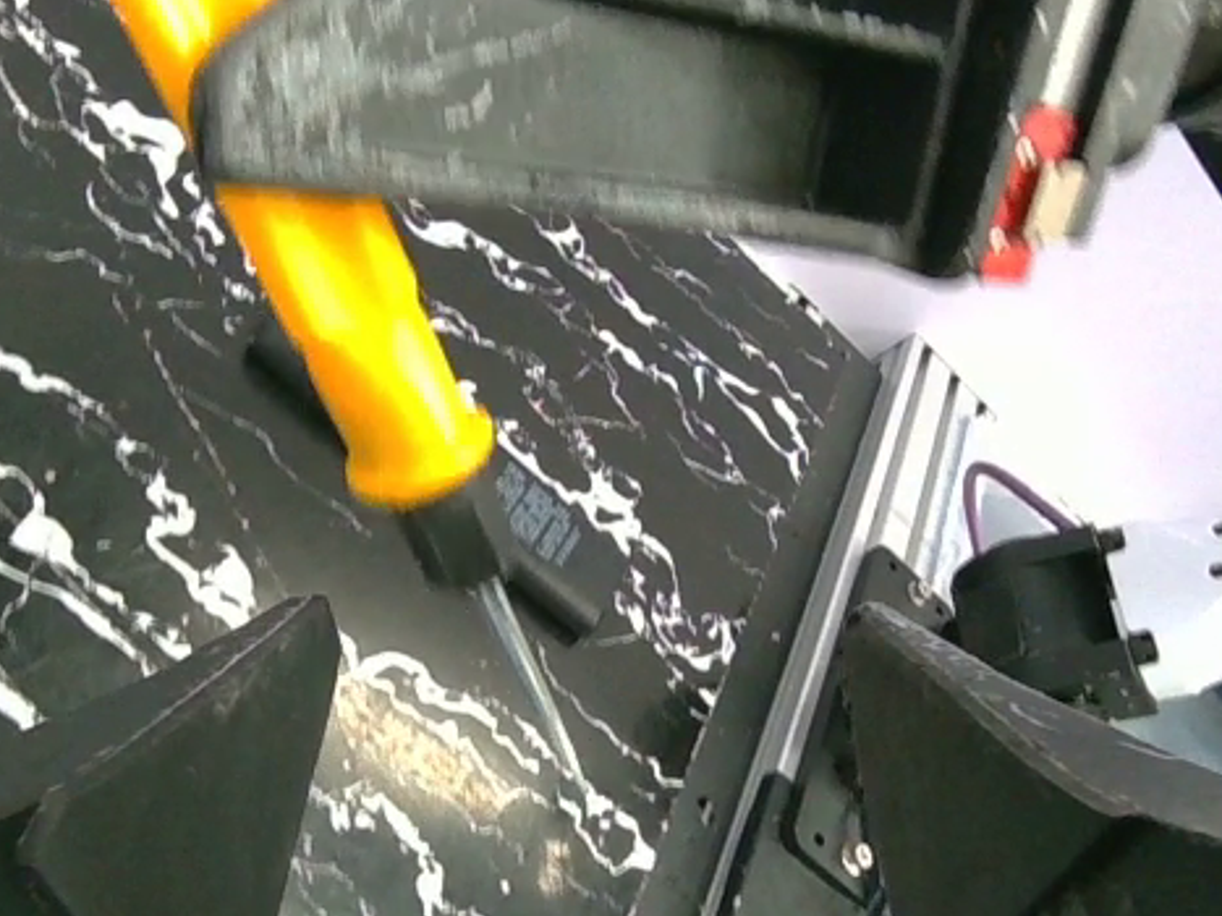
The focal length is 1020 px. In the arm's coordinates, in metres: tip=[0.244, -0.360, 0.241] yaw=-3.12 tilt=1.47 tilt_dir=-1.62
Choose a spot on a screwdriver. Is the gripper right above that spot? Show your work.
Screwdriver: pixel (317, 304)
Spot straight below the gripper: (167, 900)
Offset right in the picture: about -0.054 m (as if seen from straight overhead; perspective puts the point's pixel right of the landing spot)
Offset up in the picture: about 0.012 m
Picture right, in the arm's axes = (cos(yaw), sin(yaw)) = (cos(-3.12), sin(-3.12)) = (-1.000, -0.022)
Picture up, in the arm's axes = (-sin(yaw), cos(yaw)) = (0.022, -1.000)
Move = offset right * picture right + offset up * picture up = -0.054 * (-1.000, -0.022) + 0.012 * (0.022, -1.000) = (0.054, -0.011) m
New position = tip + move = (0.244, -0.360) + (0.054, -0.011) = (0.298, -0.371) m
Length of the move = sqrt(0.054^2 + (-0.011)^2) = 0.055 m
Lined up (within 0.02 m)? 0.055 >= 0.02, so no
